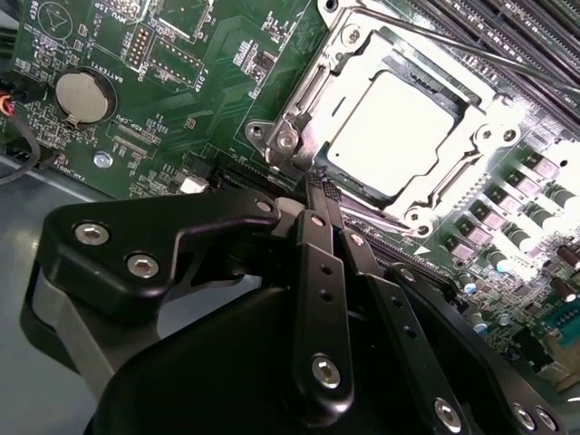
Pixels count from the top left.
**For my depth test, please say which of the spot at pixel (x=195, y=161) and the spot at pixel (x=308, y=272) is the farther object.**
spot at pixel (x=195, y=161)

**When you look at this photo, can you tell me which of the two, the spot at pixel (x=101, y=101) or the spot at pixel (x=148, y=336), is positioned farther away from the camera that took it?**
spot at pixel (x=101, y=101)

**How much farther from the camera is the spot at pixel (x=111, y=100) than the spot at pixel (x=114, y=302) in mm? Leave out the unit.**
76

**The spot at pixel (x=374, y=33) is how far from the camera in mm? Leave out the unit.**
130

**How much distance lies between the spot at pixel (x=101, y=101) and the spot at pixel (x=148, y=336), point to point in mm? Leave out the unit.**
109

